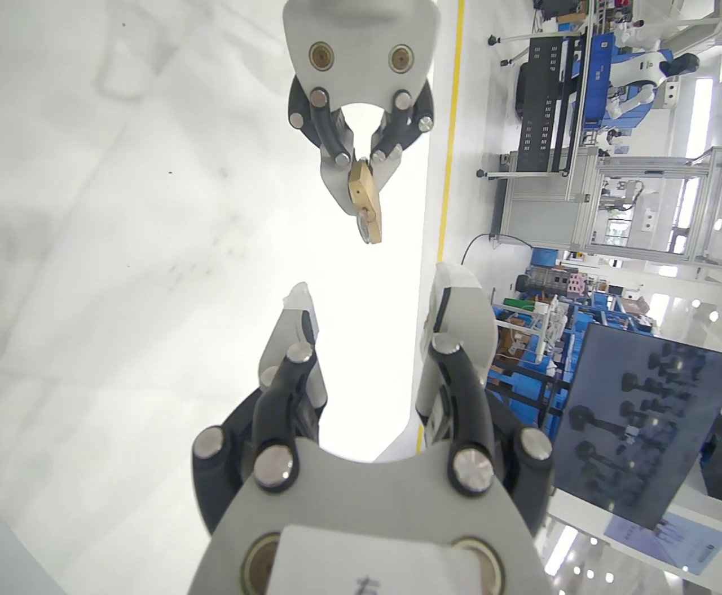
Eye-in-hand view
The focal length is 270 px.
How far apart are the surface at (564, 287) and the silver key at pixel (366, 230) in real space, point to point? Tell me briefly.
Answer: approx 236 inches
How far from the camera would you say the silver key at pixel (366, 230) is? Answer in a sentence.
Answer: The depth is 7 inches.
The brass lock at pixel (362, 188) is less than 11 inches from camera, true?
Answer: Yes
Does the surface at (564, 287) or the surface at (98, 360) sit farther from the camera? Answer in a sentence.
Answer: It's the surface at (564, 287).
How far from the camera would you say the surface at (171, 533) is? Tell me briefly.
Answer: Roughly 11 inches.
